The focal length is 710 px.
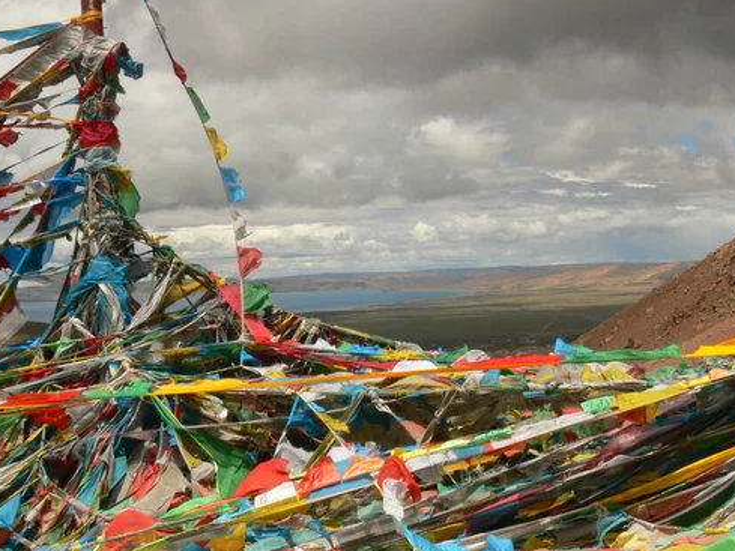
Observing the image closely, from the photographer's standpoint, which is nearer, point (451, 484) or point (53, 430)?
point (451, 484)

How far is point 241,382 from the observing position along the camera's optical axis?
6298 mm

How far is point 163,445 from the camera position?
22.7 feet

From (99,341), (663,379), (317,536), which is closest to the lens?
(317,536)

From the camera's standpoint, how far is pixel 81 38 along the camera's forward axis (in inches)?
354

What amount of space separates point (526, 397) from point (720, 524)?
5.99 feet

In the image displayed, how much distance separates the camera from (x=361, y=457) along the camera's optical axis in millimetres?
5655

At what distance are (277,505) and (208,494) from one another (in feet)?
5.17

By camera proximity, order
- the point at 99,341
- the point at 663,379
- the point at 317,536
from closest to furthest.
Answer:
1. the point at 317,536
2. the point at 663,379
3. the point at 99,341

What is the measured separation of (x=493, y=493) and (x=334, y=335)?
4976mm

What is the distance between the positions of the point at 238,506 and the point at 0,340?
5.01 meters

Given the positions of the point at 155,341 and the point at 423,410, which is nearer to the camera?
the point at 423,410

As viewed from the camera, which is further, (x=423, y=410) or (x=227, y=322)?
(x=227, y=322)

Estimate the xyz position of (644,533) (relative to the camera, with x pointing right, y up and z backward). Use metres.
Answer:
(1.93, -1.80, -5.03)

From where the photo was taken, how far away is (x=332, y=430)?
20.3 ft

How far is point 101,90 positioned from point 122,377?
422 centimetres

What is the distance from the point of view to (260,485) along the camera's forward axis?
5.84 m

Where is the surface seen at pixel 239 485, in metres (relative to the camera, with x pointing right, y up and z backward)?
(-1.13, -1.86, -6.34)

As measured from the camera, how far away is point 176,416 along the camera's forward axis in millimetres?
6866

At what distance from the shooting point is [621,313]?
2675cm

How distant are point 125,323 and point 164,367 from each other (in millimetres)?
1004

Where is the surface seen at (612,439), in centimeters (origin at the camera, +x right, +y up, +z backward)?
(192, -128, -562)

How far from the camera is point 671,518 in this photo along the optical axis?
5457mm
